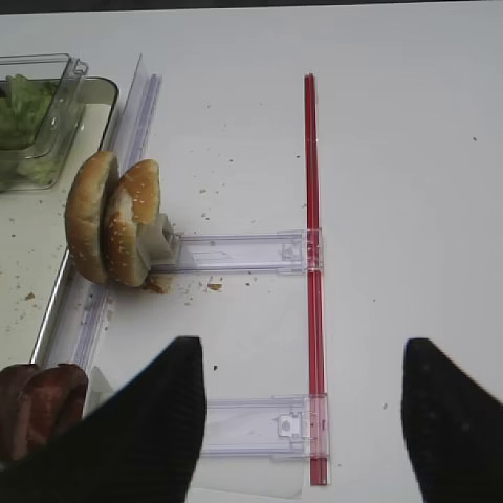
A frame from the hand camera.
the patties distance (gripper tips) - 0.22 m
